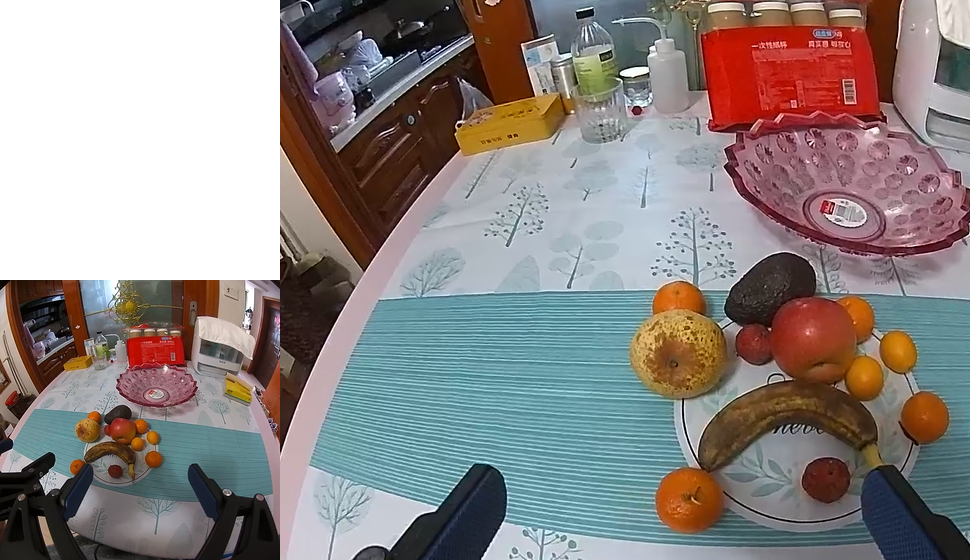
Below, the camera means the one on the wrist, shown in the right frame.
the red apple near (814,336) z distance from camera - 27.6 cm.
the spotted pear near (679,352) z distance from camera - 29.2 cm.
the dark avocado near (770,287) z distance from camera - 32.4 cm.
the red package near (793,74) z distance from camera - 53.7 cm.
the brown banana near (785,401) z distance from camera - 27.2 cm.
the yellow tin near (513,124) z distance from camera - 68.1 cm.
